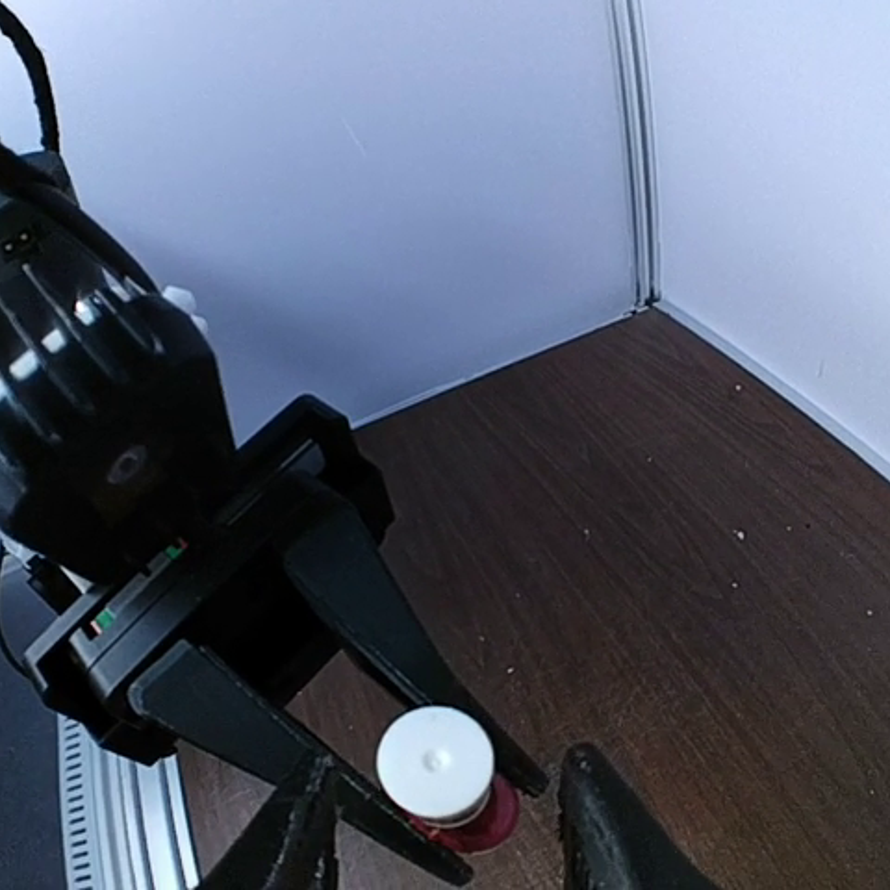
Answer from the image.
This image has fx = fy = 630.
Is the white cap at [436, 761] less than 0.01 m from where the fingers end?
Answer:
no
